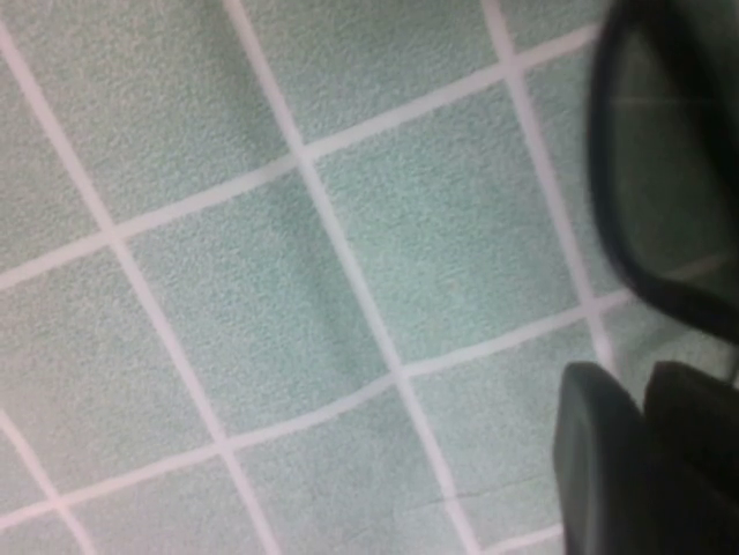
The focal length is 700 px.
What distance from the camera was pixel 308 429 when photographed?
0.482ft

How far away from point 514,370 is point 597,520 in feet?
0.16

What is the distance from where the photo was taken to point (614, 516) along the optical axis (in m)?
0.09

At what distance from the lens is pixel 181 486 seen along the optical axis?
0.15 m

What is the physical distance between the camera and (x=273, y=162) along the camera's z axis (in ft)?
0.42

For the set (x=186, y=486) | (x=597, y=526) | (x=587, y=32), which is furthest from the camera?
(x=186, y=486)

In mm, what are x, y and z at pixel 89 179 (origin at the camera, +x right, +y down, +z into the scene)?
(-51, -21, 130)

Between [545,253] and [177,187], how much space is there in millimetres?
71

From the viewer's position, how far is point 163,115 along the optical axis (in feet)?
0.41

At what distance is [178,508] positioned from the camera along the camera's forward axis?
6.04 inches

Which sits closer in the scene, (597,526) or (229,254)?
(597,526)

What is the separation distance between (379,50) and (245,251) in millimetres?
44

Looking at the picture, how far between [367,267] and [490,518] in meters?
0.06

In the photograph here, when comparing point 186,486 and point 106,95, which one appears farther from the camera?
point 186,486

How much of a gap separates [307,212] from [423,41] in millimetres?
37

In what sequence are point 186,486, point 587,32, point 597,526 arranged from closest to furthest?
point 597,526 < point 587,32 < point 186,486

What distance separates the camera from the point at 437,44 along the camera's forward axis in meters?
0.12

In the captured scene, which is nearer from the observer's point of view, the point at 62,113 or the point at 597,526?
the point at 597,526

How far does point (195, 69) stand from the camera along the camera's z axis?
0.405 feet

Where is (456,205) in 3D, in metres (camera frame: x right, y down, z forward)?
(0.017, -0.016, 0.132)

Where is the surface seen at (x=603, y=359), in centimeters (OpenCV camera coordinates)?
(4.8, 1.4, 14.3)

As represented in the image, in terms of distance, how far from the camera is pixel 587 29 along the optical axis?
0.12 metres

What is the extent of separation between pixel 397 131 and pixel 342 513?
83 millimetres
